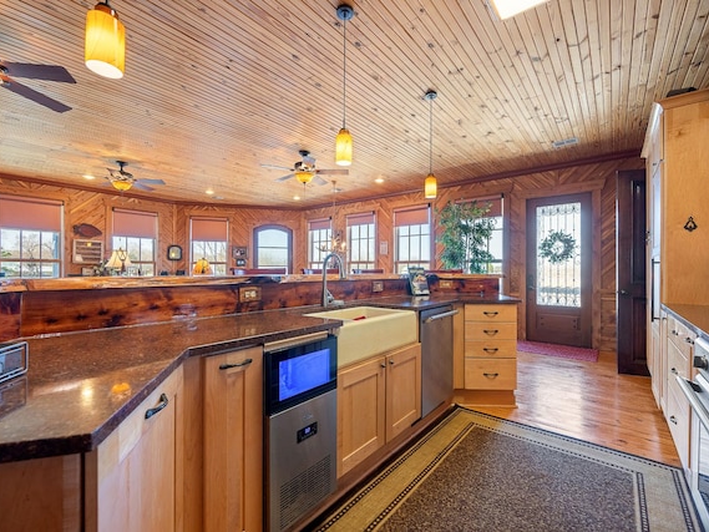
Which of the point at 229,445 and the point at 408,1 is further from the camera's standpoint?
the point at 408,1

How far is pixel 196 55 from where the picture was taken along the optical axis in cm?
264

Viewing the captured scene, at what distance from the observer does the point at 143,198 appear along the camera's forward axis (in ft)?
24.9

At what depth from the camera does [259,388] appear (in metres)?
1.39

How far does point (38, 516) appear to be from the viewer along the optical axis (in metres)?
0.63

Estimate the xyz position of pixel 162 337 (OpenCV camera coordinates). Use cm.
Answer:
(-76, 28, 140)

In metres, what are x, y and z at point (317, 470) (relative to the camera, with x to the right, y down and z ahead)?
(-0.17, 0.93, 1.60)

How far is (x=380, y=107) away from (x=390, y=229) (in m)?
4.07

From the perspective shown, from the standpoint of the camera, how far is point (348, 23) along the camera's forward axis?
7.50 feet

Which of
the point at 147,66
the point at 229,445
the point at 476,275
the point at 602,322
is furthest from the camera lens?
the point at 602,322

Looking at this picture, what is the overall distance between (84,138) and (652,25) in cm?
572

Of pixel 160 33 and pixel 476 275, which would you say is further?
pixel 476 275

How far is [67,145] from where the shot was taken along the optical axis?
4.61 meters

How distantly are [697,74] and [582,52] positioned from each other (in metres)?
1.14

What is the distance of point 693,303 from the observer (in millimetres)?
2341

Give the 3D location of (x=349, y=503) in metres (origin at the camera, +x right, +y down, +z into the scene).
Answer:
(-0.02, 1.19, 1.74)

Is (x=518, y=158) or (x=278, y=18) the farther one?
(x=518, y=158)

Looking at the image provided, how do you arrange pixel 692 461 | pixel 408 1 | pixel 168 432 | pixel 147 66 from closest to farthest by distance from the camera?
pixel 168 432
pixel 692 461
pixel 408 1
pixel 147 66

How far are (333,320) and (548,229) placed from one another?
16.0 feet

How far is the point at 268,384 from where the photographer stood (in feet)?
4.61

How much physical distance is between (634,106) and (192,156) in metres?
5.36

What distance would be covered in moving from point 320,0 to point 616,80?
8.38 ft

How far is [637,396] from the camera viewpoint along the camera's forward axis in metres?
3.05
